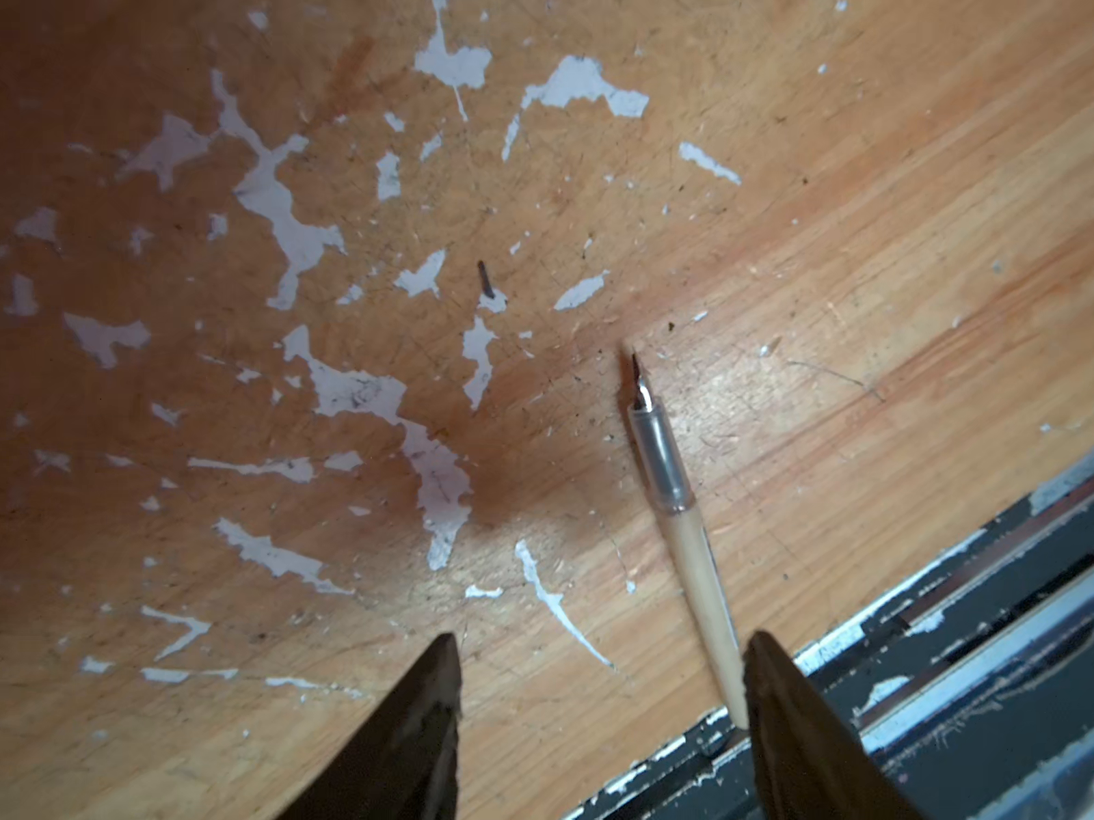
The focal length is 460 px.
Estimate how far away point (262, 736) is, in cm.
13.4
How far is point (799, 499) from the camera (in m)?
0.15
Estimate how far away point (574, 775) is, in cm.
15.5
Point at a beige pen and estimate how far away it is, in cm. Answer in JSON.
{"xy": [673, 499], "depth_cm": 13.6}
